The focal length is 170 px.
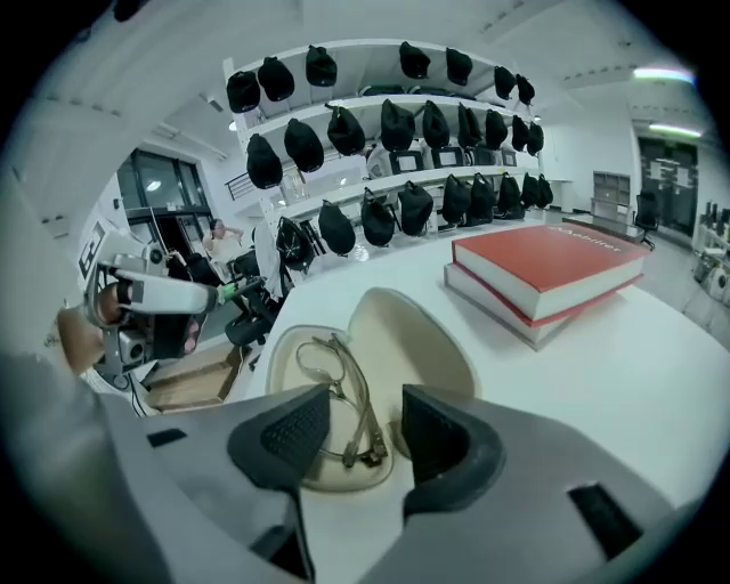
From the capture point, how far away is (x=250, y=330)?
1.046 meters

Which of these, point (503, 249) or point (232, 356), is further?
point (232, 356)

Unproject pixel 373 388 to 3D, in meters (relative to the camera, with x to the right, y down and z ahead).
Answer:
(0.008, 0.083, 0.145)

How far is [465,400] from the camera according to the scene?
76 millimetres

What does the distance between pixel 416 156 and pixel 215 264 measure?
2.255 metres

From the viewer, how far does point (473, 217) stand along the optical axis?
870 mm

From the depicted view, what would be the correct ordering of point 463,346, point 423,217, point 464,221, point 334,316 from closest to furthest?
point 463,346 → point 334,316 → point 423,217 → point 464,221

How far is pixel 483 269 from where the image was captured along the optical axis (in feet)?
0.567

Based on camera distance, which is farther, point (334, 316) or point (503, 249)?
point (334, 316)

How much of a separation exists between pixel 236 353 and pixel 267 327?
0.706 m

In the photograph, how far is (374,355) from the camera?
0.569ft

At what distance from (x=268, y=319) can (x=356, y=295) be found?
951 mm

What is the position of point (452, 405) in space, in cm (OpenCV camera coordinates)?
(4.4, 5.5, 7.2)

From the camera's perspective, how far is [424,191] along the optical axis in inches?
27.43

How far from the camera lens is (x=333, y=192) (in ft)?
2.306

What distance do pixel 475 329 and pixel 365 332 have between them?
0.126 metres

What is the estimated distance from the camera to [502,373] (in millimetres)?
118

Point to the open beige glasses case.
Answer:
[418, 343]
